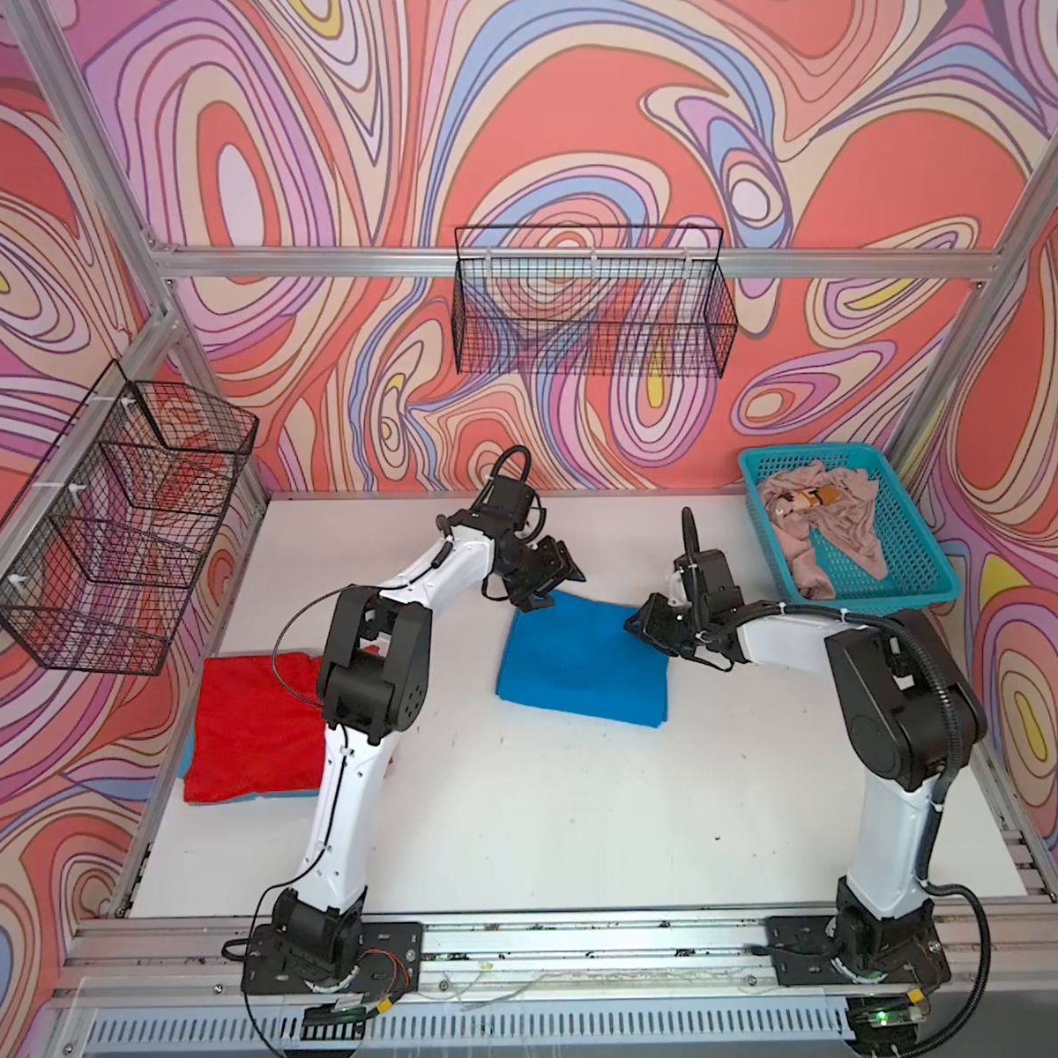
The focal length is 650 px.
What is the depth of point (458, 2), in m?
0.73
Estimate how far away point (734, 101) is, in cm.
81.2
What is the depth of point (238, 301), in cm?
97.5
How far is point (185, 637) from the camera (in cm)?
102.8
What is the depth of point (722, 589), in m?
0.83
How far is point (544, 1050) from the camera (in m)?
0.69
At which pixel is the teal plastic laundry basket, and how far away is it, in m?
(844, 532), 1.175 m
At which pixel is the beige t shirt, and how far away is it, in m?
(840, 504), 1.178 m
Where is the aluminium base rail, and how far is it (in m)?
(488, 987), 0.738 m
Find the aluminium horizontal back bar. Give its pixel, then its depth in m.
(168, 264), 0.907 m
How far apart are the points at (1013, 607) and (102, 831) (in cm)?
126.9
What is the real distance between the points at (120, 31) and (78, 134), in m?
0.13
